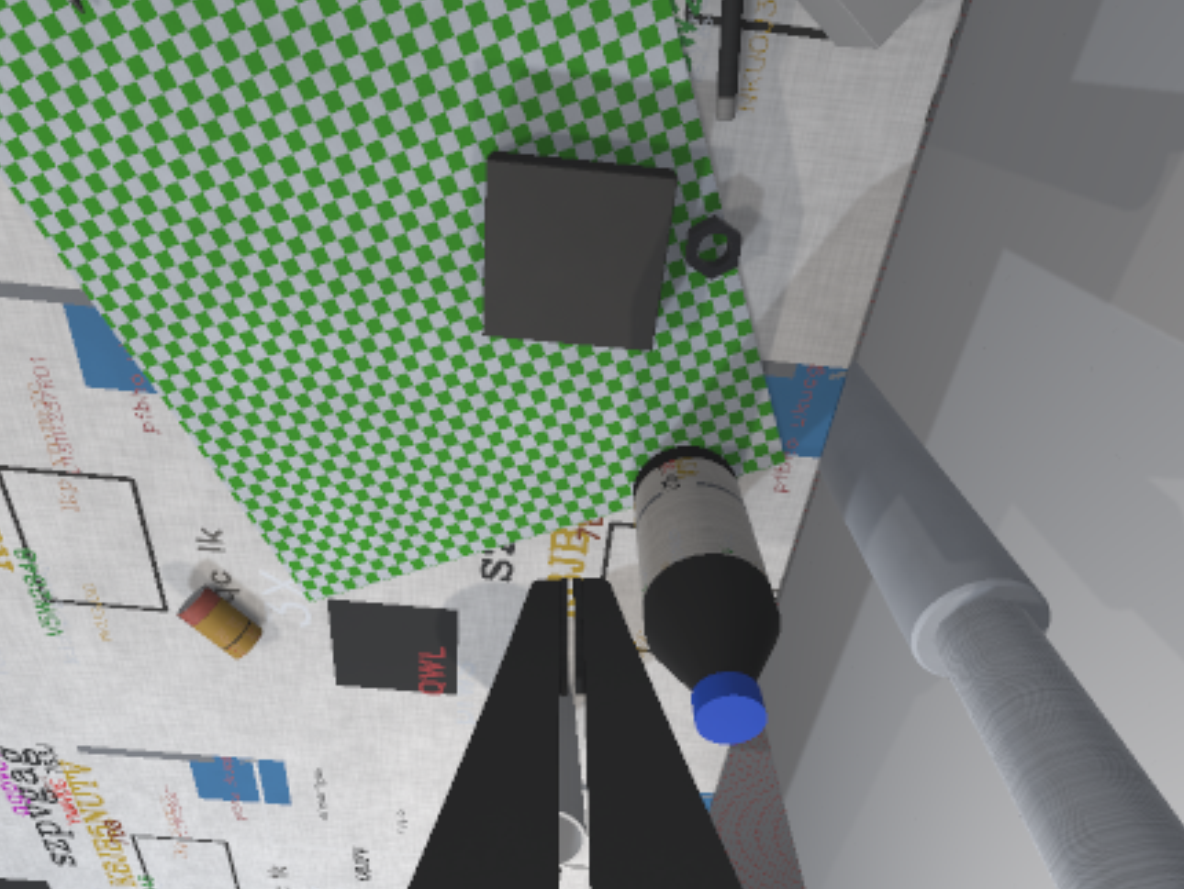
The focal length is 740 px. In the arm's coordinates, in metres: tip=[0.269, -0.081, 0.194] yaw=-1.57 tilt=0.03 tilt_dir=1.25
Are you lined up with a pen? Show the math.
Pen: at (731, 37)
Where the gripper would land: (584, 240)
Gap right in the picture ≈ 0.064 m
Gap up in the picture ≈ 0.083 m
Picture right, in the arm's axes = (cos(yaw), sin(yaw)) = (cos(-1.57), sin(-1.57)) = (0.001, -1.000)
Picture up, in the arm's axes = (-sin(yaw), cos(yaw)) = (1.000, 0.001)
Move = gap right × picture right + gap up × picture up = 0.064 × (0.001, -1.000) + 0.083 × (1.000, 0.001) = (0.083, -0.064) m
New position = tip + move = (0.269, -0.081) + (0.083, -0.064) = (0.352, -0.145) m
Distance to move = √(0.083² + (-0.064)²) = 0.105 m
Lined up (within 0.02 m)? 0.105 ≥ 0.02, so no
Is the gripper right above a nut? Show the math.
Nut: at (720, 262)
Where the gripper would land: (584, 240)
Gap right in the picture ≈ 0.069 m
Gap up in the picture ≈ -0.015 m
Picture right, in the arm's axes = (cos(yaw), sin(yaw)) = (cos(-1.57), sin(-1.57)) = (0.001, -1.000)
Picture up, in the arm's axes = (-sin(yaw), cos(yaw)) = (1.000, 0.001)
Move = gap right × picture right + gap up × picture up = 0.069 × (0.001, -1.000) + (-0.015) × (1.000, 0.001) = (-0.015, -0.069) m
New position = tip + move = (0.269, -0.081) + (-0.015, -0.069) = (0.254, -0.150) m
Distance to move = √((-0.015)² + (-0.069)²) = 0.071 m
Lined up (within 0.02 m)? 0.071 ≥ 0.02, so no
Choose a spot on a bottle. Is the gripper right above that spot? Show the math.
Bottle: at (706, 587)
Where the gripper would land: (584, 240)
Gap right in the picture ≈ 0.057 m
Gap up in the picture ≈ -0.129 m
Picture right, in the arm's axes = (cos(yaw), sin(yaw)) = (cos(-1.57), sin(-1.57)) = (0.001, -1.000)
Picture up, in the arm's axes = (-sin(yaw), cos(yaw)) = (1.000, 0.001)
Move = gap right × picture right + gap up × picture up = 0.057 × (0.001, -1.000) + (-0.129) × (1.000, 0.001) = (-0.129, -0.057) m
New position = tip + move = (0.269, -0.081) + (-0.129, -0.057) = (0.140, -0.138) m
Distance to move = √((-0.129)² + (-0.057)²) = 0.141 m
Lined up (within 0.02 m)? 0.141 ≥ 0.02, so no
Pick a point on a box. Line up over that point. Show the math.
Box: at (574, 249)
Where the gripper would land: (584, 240)
Gap right in the picture ≈ -0.005 m
Gap up in the picture ≈ -0.004 m
Picture right, in the arm's axes = (cos(yaw), sin(yaw)) = (cos(-1.57), sin(-1.57)) = (0.001, -1.000)
Picture up, in the arm's axes = (-sin(yaw), cos(yaw)) = (1.000, 0.001)
Move = gap right × picture right + gap up × picture up = -0.005 × (0.001, -1.000) + (-0.004) × (1.000, 0.001) = (-0.004, 0.005) m
New position = tip + move = (0.269, -0.081) + (-0.004, 0.005) = (0.265, -0.076) m
Distance to move = √((-0.004)² + 0.005²) = 0.006 m
Lined up before moving (within 0.02 m)? 0.006 < 0.02, so yes
